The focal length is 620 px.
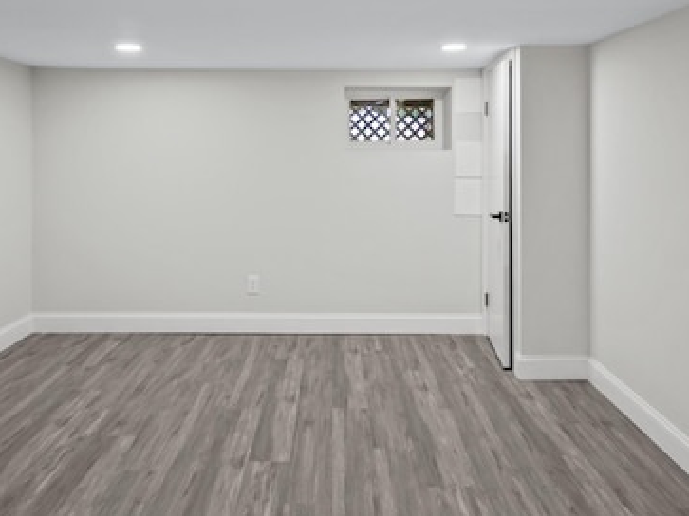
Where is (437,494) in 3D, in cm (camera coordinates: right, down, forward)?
(39, 98, 270)

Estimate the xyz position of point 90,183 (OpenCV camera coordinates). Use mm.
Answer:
(-2056, -612, 4922)

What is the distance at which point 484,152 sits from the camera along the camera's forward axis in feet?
15.9

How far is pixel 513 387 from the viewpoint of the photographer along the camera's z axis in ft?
13.0

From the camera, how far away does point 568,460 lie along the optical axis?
9.96ft

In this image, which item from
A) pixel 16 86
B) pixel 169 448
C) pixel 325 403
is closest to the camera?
pixel 169 448

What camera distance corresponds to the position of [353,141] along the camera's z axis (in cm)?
500

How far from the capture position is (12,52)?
13.3 feet

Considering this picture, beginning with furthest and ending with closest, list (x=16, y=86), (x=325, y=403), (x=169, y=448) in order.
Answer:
(x=16, y=86), (x=325, y=403), (x=169, y=448)

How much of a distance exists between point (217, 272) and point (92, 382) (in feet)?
4.52

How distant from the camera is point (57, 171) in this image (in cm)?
491

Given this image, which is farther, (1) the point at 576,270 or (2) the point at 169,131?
(2) the point at 169,131

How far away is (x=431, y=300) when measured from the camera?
506cm

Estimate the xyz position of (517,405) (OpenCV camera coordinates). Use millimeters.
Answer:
(995, 838, 3698)

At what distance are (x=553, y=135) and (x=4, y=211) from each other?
394 centimetres

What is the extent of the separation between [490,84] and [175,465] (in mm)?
3380

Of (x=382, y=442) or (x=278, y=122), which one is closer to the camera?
(x=382, y=442)

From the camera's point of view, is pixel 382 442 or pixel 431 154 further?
pixel 431 154

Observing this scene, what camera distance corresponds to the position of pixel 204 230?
5001 mm

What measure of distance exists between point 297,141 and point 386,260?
1.20 meters

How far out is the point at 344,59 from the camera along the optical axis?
4.34 meters

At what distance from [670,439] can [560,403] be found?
0.72 m

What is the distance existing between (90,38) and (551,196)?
3.03 m
